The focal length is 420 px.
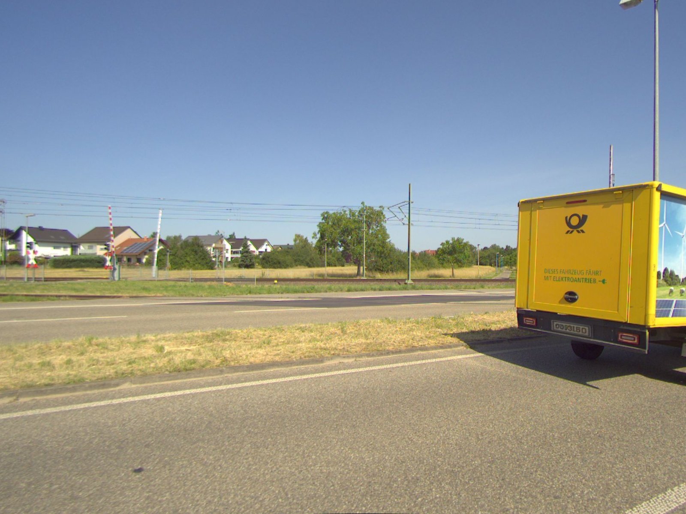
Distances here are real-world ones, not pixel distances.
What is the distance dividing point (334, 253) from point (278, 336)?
45.7 meters

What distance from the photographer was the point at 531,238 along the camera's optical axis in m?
4.29

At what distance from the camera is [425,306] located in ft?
46.3

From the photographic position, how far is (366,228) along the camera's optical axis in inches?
2055

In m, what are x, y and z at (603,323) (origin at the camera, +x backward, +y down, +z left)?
(-3.99, 0.63, -2.55)

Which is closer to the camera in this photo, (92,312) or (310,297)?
(92,312)

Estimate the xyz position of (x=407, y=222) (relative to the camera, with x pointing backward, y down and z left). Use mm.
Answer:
(-36792, -2916, -5652)

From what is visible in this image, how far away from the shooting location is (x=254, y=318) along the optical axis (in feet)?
36.9

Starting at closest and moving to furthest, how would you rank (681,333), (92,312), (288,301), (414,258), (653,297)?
(653,297)
(681,333)
(92,312)
(288,301)
(414,258)

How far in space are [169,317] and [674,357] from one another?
34.9 feet

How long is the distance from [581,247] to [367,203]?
50.4 metres

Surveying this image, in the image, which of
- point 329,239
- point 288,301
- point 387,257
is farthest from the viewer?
point 387,257

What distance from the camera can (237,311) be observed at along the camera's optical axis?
41.4ft

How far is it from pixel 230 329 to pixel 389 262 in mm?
54524

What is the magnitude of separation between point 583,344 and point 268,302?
1216cm

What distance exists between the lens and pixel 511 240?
14.8ft

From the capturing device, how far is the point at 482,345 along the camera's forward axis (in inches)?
274

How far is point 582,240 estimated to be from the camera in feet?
12.5

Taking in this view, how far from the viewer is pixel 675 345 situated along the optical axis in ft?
15.0

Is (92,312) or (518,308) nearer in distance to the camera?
(518,308)

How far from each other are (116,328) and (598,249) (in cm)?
960

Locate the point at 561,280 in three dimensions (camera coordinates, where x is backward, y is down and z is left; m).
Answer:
(-3.97, 0.22, -2.12)

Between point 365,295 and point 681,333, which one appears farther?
point 365,295
